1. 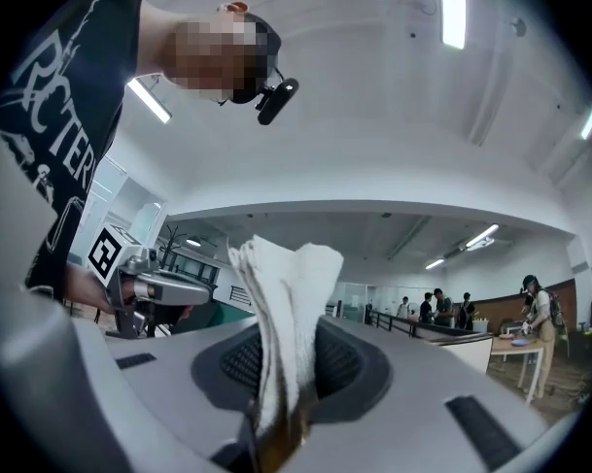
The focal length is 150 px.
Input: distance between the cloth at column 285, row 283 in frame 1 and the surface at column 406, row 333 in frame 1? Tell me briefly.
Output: 326 cm or so.
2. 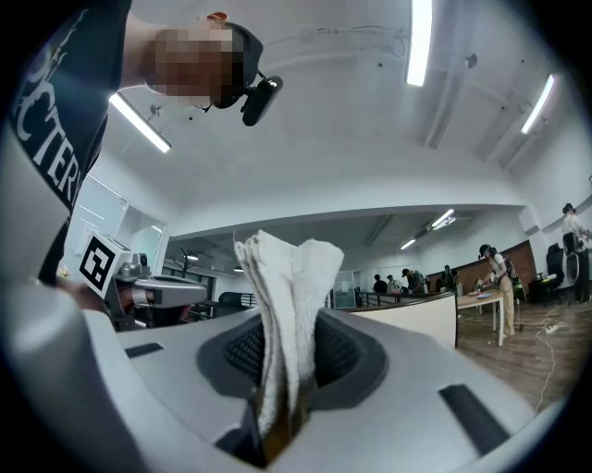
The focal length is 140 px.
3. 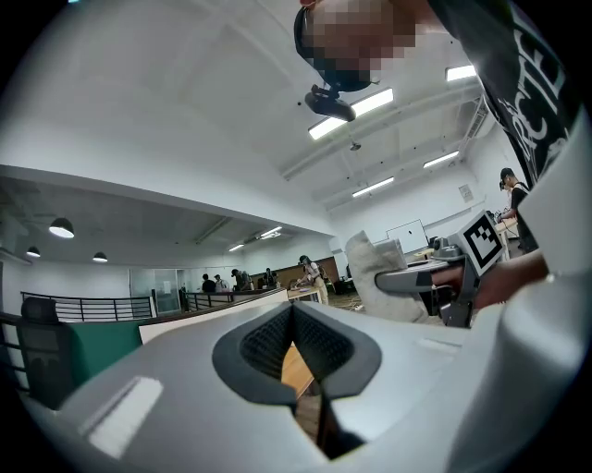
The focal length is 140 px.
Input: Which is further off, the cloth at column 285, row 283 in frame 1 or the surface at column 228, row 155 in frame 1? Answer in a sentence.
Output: The surface at column 228, row 155 in frame 1, it's more distant.
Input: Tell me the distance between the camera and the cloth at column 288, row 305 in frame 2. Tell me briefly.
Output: Roughly 9 cm.
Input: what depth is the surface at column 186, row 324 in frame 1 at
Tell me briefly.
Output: About 102 cm from the camera.
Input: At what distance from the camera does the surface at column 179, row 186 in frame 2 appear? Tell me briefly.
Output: I'd estimate 249 cm.
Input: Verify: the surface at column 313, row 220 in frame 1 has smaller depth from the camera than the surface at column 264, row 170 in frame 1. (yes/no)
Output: no
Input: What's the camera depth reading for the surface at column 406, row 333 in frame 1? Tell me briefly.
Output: Looks like 198 cm.
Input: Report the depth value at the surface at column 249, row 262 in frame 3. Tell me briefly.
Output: Roughly 557 cm.
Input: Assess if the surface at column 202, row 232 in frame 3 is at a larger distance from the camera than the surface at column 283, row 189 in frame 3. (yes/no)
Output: yes
